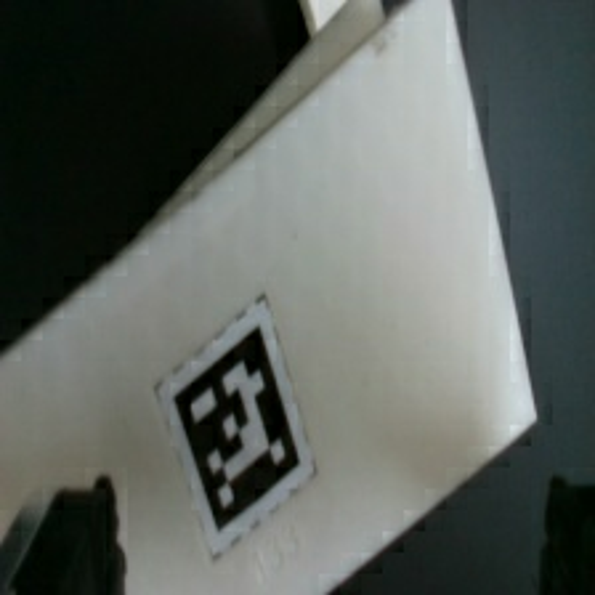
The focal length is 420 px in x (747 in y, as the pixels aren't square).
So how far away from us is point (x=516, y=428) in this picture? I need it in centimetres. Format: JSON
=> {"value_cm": 9.2}
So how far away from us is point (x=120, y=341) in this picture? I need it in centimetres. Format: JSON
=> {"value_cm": 8.2}
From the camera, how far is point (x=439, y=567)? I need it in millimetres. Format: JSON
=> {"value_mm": 295}
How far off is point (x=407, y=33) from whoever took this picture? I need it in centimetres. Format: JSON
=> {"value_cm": 8.0}
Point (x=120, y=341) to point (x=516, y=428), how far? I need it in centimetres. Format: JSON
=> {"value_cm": 8.3}
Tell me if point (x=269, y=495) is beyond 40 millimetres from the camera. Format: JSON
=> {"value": true}
